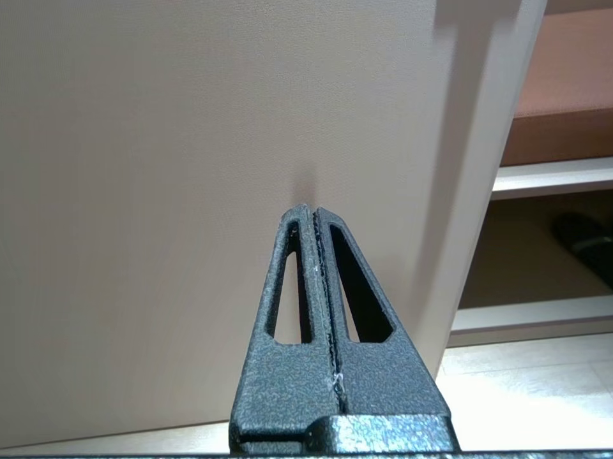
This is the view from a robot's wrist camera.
**depth check: pixel [514, 285] vs pixel [428, 19], which is farther
Use a full sentence.**
In this photo, of pixel [514, 285] and pixel [428, 19], the more distant one is pixel [514, 285].

**How far from the camera would you say pixel [256, 134] is? Use a full sentence.**
From the look of it, pixel [256, 134] is 0.426 metres from the camera.

**From the camera's point of view, which is nearer: pixel [332, 89] or pixel [446, 276]? Use a full sentence.**
Comparing pixel [332, 89] with pixel [446, 276], the nearer to the camera is pixel [332, 89].

**Tell me the distance between the camera and pixel [455, 137]. Tell me briefly.**
The camera is separated from pixel [455, 137] by 0.463 metres.

**Pixel [80, 320]: less than 0.9 metres from camera? Reply YES or NO.**
YES

